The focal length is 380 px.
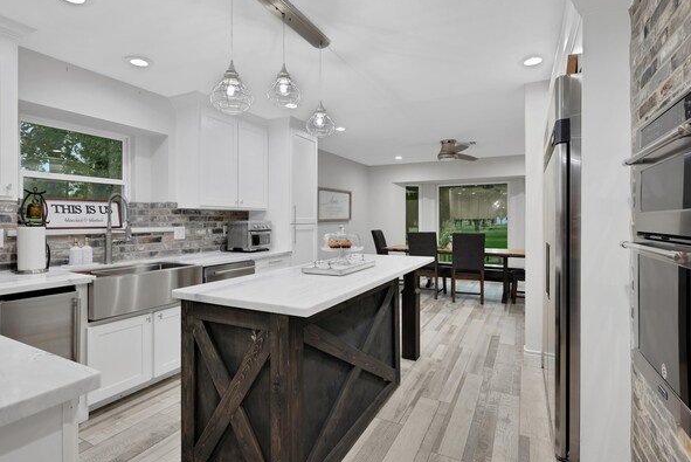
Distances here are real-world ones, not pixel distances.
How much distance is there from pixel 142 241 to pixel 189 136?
108cm

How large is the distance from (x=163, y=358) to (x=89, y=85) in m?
2.21

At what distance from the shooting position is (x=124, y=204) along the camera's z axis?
11.0 feet

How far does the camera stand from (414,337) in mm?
3400

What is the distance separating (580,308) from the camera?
1848 mm

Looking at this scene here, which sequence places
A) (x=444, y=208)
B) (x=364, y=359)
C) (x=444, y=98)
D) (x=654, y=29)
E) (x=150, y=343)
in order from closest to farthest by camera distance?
(x=654, y=29) → (x=364, y=359) → (x=150, y=343) → (x=444, y=98) → (x=444, y=208)

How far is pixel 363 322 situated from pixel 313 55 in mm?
1879

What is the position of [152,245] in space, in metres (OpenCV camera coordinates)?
(-1.81, 0.13, 3.51)

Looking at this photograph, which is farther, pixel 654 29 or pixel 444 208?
pixel 444 208

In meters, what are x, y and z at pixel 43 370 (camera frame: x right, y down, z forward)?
(-0.62, 0.29, 0.77)

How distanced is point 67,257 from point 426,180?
6124 millimetres

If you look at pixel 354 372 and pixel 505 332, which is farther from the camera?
pixel 505 332

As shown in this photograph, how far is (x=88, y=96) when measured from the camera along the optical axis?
2.94 meters

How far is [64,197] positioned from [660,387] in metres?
3.83

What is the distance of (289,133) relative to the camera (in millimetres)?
4397

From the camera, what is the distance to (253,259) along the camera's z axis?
387 cm

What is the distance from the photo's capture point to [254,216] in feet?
15.1

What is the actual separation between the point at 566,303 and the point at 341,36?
2019mm

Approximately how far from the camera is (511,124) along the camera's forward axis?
4.69 meters

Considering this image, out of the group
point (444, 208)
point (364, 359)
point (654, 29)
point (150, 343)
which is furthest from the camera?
point (444, 208)

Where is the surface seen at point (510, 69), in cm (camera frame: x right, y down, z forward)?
(128, -126, 299)

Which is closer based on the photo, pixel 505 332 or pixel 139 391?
pixel 139 391

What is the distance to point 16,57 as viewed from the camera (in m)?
2.29
